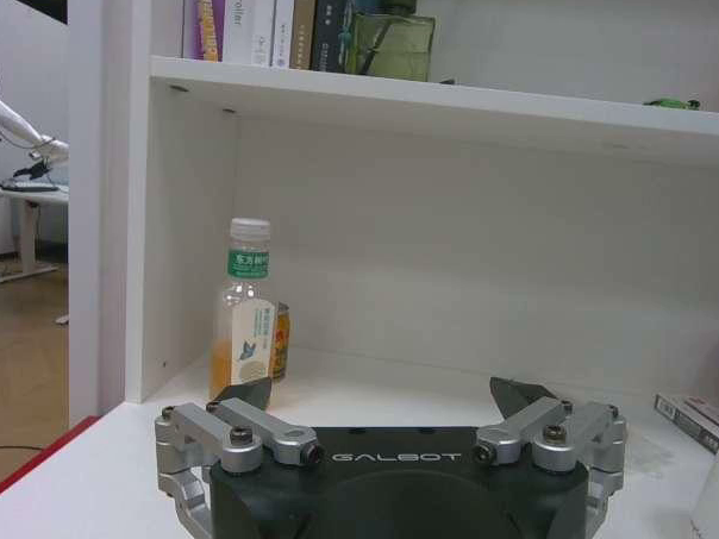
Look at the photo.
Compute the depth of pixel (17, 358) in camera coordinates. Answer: Approximately 221 cm.
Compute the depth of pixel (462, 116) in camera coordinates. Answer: Approximately 45 cm.
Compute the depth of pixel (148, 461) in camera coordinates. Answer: Approximately 39 cm.
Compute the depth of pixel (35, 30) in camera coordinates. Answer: Approximately 400 cm.
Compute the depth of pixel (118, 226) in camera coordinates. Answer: Approximately 72 cm.
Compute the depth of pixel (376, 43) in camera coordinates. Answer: Approximately 51 cm.
